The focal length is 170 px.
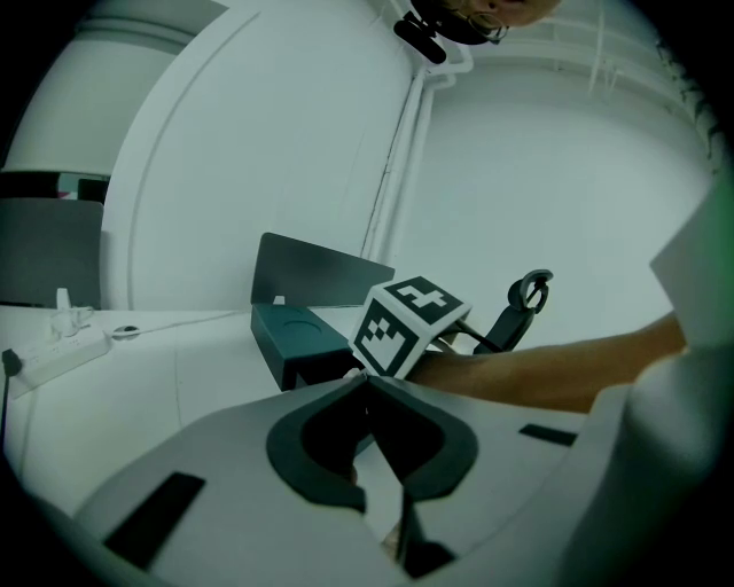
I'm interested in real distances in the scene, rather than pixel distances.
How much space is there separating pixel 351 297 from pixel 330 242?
11.29 inches

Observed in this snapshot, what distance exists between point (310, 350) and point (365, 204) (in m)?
0.84

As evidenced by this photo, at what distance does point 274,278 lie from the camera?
0.52 meters

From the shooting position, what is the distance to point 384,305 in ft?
0.42

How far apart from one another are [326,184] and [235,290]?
1.855ft

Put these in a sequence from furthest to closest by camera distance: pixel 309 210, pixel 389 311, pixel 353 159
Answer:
1. pixel 353 159
2. pixel 309 210
3. pixel 389 311

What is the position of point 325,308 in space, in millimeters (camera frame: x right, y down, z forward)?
(-189, 72, 749)

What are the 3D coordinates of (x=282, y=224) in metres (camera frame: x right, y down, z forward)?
(-0.322, -0.260, 0.592)

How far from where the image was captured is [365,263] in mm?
851

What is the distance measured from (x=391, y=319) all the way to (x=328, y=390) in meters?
0.06

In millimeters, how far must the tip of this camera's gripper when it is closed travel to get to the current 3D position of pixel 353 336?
52

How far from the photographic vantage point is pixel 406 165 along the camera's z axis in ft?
3.44

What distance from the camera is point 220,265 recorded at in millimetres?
462

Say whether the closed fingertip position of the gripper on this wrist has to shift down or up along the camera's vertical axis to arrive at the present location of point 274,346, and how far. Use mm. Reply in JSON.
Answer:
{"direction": "down", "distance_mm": 40}

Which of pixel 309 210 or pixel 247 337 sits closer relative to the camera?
pixel 247 337

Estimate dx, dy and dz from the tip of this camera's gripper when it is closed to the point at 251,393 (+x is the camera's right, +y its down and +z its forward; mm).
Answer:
(-194, 109, 114)

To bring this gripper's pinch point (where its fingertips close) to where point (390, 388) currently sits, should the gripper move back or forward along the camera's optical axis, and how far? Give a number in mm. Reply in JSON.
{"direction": "back", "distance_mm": 21}

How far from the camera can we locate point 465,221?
37.63 inches

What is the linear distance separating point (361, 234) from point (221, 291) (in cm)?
72.6

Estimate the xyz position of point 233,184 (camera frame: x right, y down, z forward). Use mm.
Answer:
(-422, -342, 409)

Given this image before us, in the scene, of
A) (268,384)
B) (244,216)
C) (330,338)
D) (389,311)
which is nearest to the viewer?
(389,311)

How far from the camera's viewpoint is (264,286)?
1.653ft

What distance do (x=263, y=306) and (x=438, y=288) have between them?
0.42m

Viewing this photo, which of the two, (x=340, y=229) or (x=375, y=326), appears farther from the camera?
(x=340, y=229)

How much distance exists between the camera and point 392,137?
34.13 inches

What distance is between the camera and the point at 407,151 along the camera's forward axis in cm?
102.1
